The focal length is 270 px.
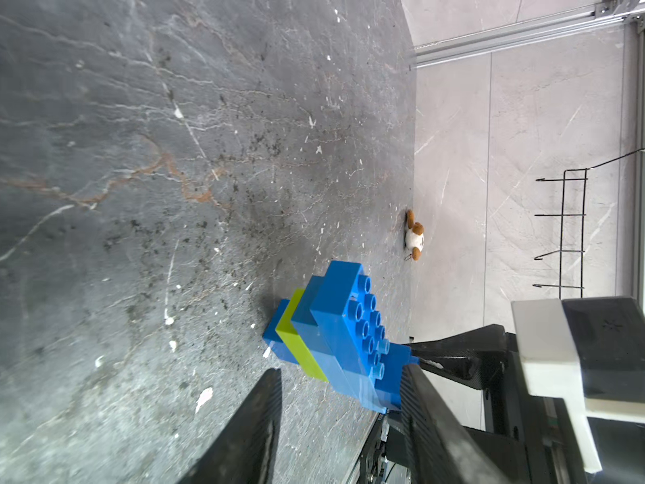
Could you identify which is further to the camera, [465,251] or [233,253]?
[465,251]

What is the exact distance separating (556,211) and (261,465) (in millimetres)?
773

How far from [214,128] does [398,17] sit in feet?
1.753

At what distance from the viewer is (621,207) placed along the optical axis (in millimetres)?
535

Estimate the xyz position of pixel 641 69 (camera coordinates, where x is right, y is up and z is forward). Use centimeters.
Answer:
(67.7, 34.1, 51.1)

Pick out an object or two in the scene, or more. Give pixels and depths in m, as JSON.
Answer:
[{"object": "heart", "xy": [333, 319], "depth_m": 0.138}]

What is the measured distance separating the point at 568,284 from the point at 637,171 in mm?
259

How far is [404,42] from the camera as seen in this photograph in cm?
55.9

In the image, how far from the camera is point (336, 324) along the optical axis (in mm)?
140

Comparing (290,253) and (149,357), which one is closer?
(149,357)

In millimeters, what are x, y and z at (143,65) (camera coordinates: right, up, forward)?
(-77, 72, 120)

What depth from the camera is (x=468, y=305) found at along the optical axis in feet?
2.262

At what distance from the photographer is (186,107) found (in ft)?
0.454

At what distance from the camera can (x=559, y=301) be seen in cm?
11.8

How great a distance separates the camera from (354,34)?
1.039 ft

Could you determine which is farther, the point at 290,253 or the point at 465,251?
the point at 465,251

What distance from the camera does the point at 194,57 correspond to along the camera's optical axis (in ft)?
0.459

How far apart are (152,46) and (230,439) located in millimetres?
147
